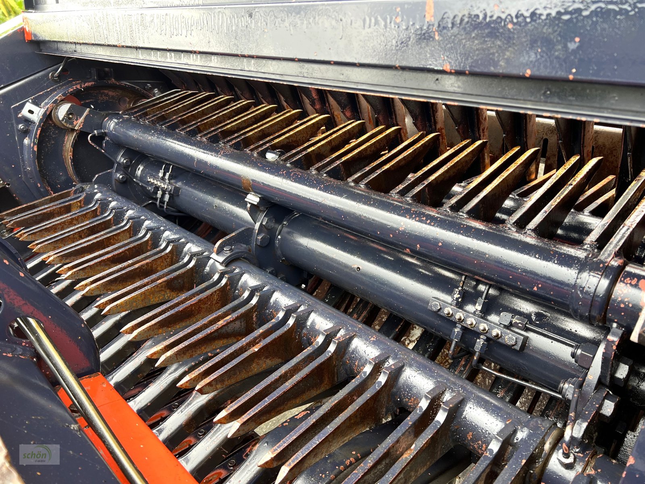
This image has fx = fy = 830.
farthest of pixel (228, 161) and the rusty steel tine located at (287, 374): pixel (228, 161)
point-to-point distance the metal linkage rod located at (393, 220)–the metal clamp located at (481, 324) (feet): 0.7
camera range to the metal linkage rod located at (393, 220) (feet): 4.5
